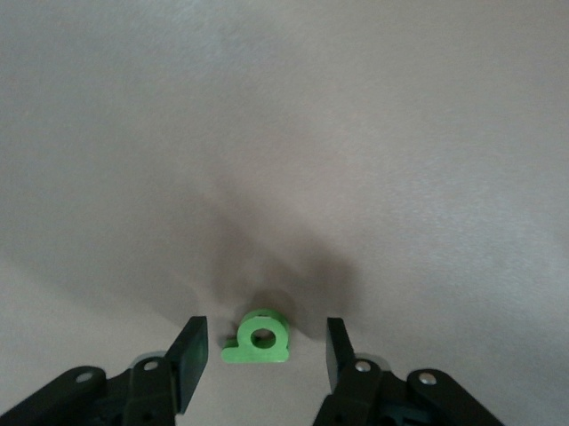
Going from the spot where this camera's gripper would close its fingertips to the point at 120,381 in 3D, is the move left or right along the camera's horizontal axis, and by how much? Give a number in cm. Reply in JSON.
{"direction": "left", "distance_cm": 4.5}

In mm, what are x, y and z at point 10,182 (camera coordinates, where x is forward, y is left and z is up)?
(157, 127, 16)

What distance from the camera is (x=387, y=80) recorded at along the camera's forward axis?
0.137 m

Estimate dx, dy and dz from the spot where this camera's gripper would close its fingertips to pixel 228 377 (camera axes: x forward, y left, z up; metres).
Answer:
(0.007, 0.019, -0.018)

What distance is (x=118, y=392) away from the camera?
10.7 cm

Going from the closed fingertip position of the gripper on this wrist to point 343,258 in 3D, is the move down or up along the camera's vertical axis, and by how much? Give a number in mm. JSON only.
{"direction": "up", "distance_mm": 44}

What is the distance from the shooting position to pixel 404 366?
16.3 cm

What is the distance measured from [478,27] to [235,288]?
147 mm

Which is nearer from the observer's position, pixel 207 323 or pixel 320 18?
pixel 320 18

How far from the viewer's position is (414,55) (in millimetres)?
134

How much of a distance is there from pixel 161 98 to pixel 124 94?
1.6 cm

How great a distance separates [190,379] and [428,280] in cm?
10.8

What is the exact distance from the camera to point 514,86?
0.439ft

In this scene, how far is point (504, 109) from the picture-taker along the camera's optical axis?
0.446 ft

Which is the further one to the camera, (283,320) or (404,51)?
(283,320)

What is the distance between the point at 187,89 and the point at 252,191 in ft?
0.165

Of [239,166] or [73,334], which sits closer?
[239,166]

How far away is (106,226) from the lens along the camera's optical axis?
15.8 cm

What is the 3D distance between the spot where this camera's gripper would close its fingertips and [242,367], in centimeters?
1.8

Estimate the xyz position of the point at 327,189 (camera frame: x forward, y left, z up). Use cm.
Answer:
(14.8, -1.7, 1.2)

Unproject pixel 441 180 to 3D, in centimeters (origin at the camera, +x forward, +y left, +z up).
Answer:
(14.4, -6.4, 1.5)

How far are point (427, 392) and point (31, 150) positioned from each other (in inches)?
7.20

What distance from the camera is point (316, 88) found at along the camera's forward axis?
0.139 metres

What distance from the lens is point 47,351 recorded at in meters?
0.175
